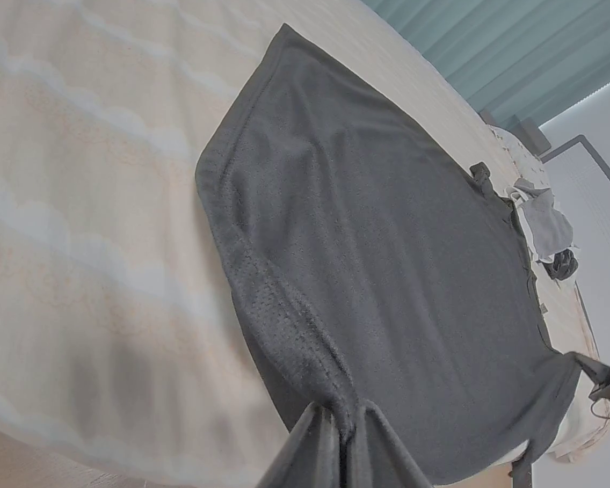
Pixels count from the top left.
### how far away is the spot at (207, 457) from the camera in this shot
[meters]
0.100 meters

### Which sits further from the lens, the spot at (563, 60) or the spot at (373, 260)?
the spot at (563, 60)

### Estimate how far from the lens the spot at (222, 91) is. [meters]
0.191 meters

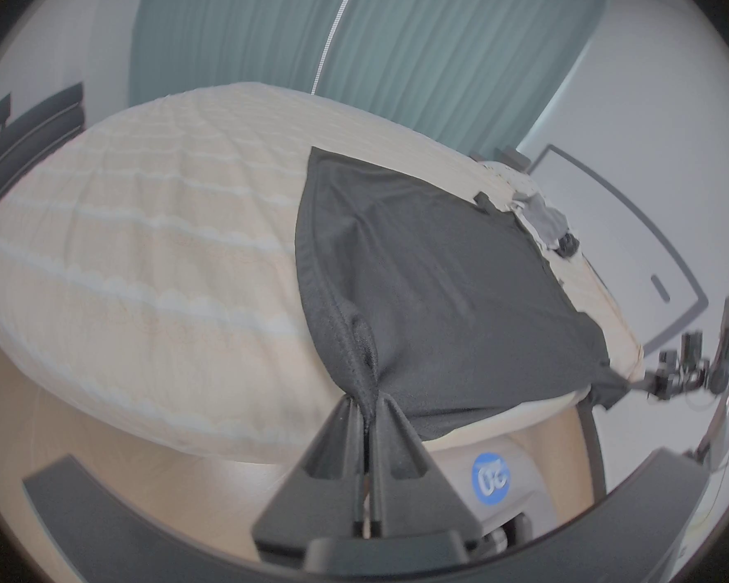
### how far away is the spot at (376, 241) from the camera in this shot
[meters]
0.228 meters

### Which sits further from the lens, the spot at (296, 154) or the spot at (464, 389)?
the spot at (296, 154)

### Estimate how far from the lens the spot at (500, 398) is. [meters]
0.174 meters

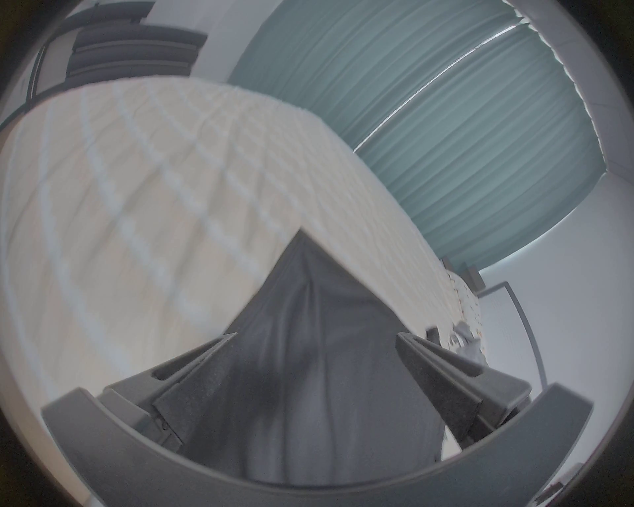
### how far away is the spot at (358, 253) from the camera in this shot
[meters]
0.353 meters

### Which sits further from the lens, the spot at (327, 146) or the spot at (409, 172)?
the spot at (409, 172)

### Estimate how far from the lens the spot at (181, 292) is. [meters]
0.125 meters

